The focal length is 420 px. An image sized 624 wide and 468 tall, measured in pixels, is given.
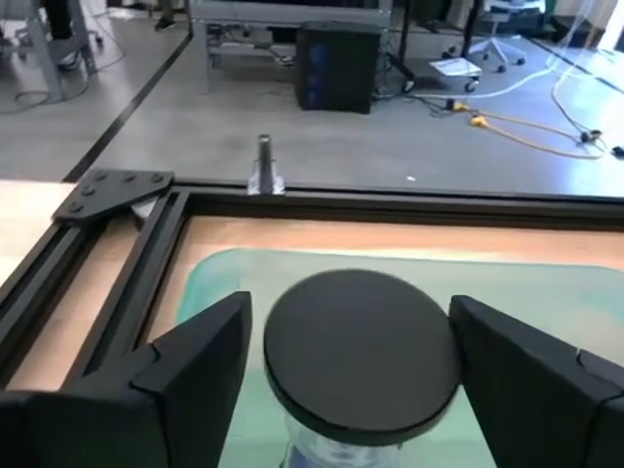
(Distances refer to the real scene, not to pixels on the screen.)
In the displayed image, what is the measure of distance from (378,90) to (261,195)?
2.903 meters

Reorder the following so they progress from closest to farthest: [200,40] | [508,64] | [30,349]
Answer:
1. [30,349]
2. [200,40]
3. [508,64]

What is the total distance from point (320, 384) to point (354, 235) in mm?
215

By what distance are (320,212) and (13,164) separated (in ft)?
7.281

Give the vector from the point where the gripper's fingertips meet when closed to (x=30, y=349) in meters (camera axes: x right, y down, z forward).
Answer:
(-0.149, 0.037, 0.095)

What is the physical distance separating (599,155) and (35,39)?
3.349 metres

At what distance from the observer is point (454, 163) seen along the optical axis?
223.7 cm

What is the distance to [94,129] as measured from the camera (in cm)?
232.0

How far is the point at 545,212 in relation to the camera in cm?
31.5

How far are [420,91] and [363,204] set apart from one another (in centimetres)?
303.8

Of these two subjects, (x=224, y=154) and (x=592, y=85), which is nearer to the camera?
(x=224, y=154)

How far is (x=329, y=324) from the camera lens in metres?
0.099

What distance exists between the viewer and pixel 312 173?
206.5cm

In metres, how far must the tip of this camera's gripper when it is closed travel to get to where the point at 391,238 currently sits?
0.196

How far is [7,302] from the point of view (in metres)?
0.206

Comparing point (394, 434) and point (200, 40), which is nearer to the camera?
point (394, 434)

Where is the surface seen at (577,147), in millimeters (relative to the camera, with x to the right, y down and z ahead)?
(1568, -510, 2477)

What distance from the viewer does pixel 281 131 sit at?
7.974ft

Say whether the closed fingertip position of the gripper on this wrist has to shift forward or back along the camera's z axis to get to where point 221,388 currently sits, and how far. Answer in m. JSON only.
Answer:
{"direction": "back", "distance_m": 0.027}

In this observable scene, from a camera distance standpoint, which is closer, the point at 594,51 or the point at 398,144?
the point at 398,144

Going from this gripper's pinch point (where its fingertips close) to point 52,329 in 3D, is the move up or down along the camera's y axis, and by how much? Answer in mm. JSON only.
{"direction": "down", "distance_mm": 29}

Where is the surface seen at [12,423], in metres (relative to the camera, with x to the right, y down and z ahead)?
(-0.026, 0.016, 0.035)

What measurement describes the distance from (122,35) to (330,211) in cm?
437.3

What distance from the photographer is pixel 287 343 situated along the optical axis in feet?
0.312

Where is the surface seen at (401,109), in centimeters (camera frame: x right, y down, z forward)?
(59.1, -82.5, 280.6)

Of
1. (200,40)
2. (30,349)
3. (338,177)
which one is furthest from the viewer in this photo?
(200,40)

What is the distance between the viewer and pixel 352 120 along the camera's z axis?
2.625m
